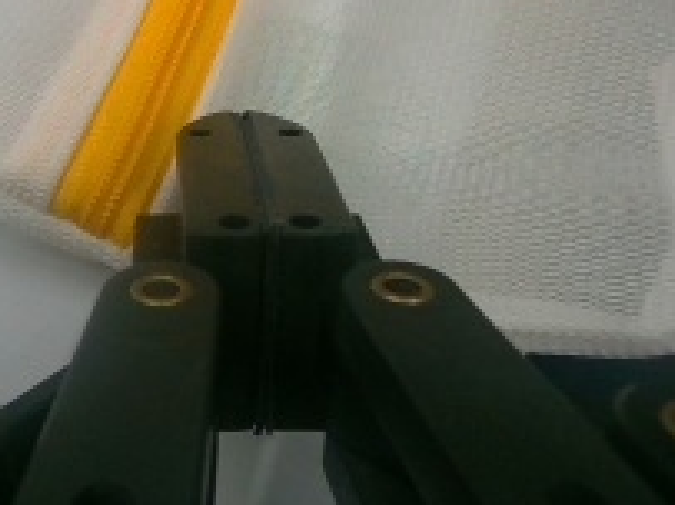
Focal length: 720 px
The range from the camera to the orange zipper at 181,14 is 11.7 centimetres.
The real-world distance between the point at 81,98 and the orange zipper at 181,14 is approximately 2.3 centimetres.
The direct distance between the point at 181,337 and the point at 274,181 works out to 2.8 centimetres.
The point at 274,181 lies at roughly 8.6 centimetres from the camera.
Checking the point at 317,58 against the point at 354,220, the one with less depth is the point at 354,220.
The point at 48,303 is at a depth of 10.0 centimetres.
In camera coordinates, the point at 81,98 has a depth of 10.7 centimetres.
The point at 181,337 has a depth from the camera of 6.4 centimetres.
